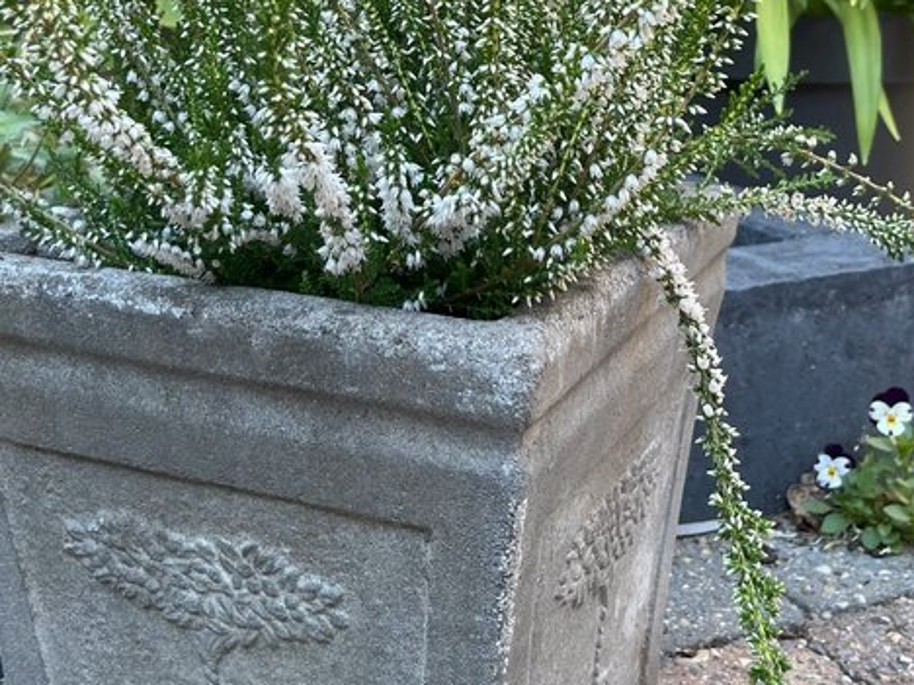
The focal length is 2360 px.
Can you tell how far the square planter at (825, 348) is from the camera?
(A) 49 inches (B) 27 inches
(A) 49 inches
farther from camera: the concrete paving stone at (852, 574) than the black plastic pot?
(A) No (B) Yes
(A) No
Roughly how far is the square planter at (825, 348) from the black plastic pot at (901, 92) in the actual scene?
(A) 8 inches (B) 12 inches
(B) 12 inches
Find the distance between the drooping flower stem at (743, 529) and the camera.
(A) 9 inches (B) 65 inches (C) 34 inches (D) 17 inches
(C) 34 inches
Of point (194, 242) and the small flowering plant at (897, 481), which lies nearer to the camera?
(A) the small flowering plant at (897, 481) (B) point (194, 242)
(B) point (194, 242)
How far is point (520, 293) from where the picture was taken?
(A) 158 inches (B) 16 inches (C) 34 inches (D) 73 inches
(C) 34 inches
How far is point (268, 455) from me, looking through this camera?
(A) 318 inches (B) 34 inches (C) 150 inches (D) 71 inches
(B) 34 inches
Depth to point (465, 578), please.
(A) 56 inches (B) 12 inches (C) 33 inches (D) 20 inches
(C) 33 inches
